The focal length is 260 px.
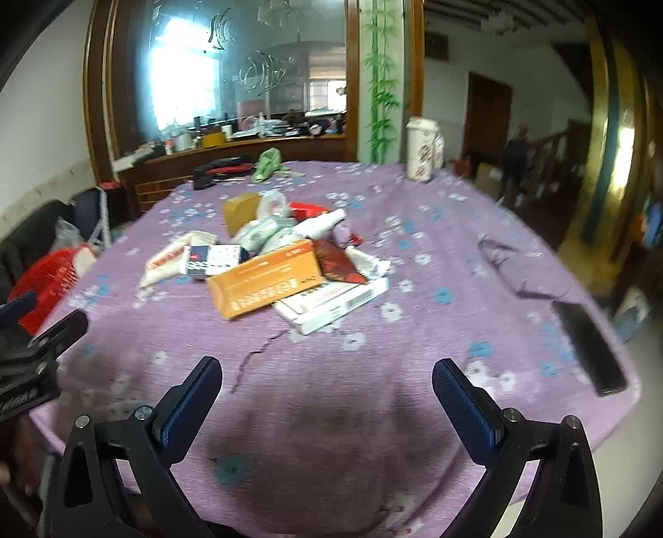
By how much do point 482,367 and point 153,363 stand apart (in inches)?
12.05

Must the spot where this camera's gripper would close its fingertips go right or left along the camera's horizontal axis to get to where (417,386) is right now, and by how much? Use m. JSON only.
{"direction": "right", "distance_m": 0.072}

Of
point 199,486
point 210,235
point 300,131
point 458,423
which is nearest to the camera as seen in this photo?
point 458,423

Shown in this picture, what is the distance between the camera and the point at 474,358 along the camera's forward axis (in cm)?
19.8

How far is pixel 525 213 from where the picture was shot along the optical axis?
2191 millimetres

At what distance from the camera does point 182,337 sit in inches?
8.96

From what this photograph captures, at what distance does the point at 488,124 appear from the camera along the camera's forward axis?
3.22 m

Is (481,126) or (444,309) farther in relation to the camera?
(481,126)

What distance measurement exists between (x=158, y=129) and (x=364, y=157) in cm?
113.5

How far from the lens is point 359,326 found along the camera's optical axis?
0.24m

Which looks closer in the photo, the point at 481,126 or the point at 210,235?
the point at 210,235

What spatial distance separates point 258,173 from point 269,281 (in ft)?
1.72

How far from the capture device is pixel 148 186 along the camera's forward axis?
991mm

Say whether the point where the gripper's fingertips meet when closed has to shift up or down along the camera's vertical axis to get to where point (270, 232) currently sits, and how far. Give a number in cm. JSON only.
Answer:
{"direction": "up", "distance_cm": 9.8}

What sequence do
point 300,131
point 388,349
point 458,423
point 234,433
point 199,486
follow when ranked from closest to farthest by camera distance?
point 458,423, point 199,486, point 234,433, point 388,349, point 300,131

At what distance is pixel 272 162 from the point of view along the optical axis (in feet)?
2.20

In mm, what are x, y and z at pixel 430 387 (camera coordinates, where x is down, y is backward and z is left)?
(83, -183, -84)

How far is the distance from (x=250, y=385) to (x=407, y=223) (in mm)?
363

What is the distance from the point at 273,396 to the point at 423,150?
0.68 metres

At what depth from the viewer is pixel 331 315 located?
0.24 metres

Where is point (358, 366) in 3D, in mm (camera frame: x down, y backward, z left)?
(68, -206, -27)

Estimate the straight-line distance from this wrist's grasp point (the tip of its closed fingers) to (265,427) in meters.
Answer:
0.09

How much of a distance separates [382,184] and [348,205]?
0.606 ft

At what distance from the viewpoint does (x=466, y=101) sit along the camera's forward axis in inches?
120.95

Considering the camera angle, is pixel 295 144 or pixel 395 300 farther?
pixel 295 144

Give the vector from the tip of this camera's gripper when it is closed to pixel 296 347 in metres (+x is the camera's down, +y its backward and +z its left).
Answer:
(0.018, -0.093, 0.028)

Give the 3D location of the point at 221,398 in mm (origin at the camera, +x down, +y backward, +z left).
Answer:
(90, -177, 84)
